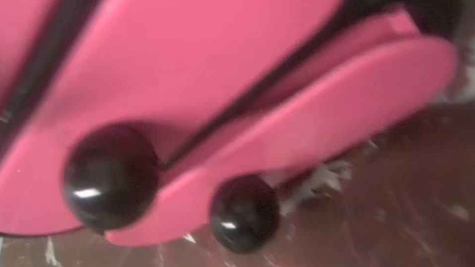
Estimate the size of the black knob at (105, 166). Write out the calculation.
Actual size ≈ 2.7 cm
Endpoints: (89, 134), (133, 222)
Size in pixels = √((133 − 89)² + (222 − 134)²) = 98 px
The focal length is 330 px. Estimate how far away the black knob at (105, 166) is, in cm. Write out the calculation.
Distance from the camera = focal length × actual size ÷ size in pixels = 330 × 2.7 ÷ 98 = 9.1 cm
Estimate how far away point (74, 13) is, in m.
0.071
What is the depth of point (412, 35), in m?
0.091
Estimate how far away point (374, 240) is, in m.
0.132
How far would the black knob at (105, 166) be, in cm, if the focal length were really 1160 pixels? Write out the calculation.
Distance from the camera = focal length × actual size ÷ size in pixels = 1160 × 2.7 ÷ 98 = 32.0 cm
